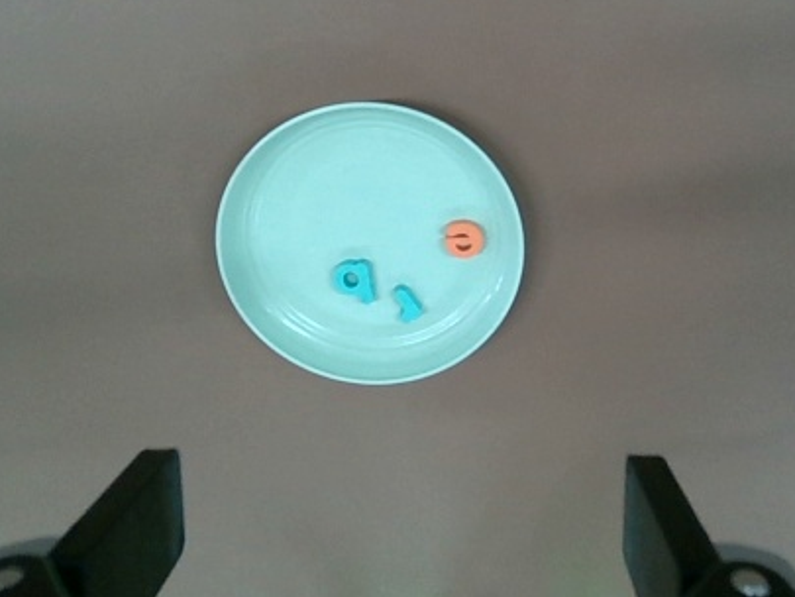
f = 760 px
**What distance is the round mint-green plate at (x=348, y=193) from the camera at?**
49.7 centimeters.

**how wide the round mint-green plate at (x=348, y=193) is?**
19.7 centimeters.

